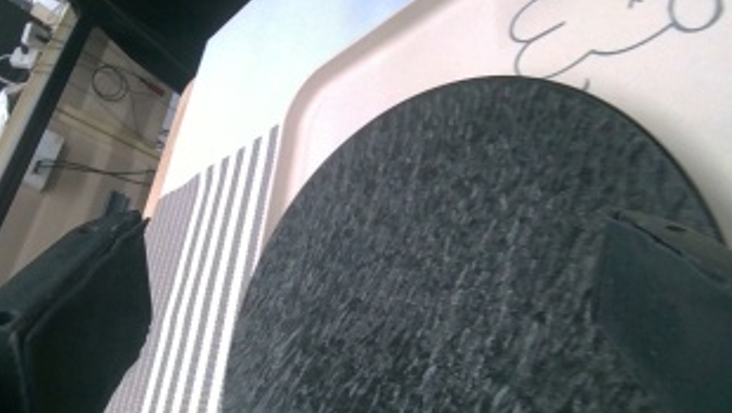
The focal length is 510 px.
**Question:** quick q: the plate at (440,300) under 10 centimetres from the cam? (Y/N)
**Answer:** N.

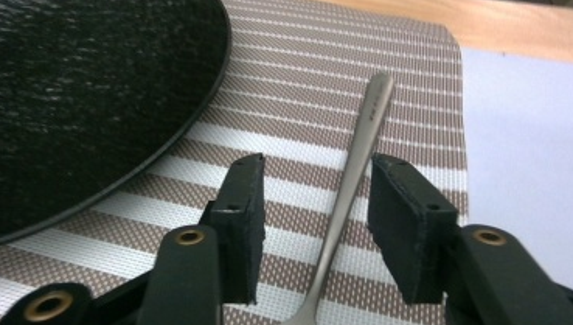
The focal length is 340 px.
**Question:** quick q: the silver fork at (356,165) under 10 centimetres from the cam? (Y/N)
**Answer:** N.

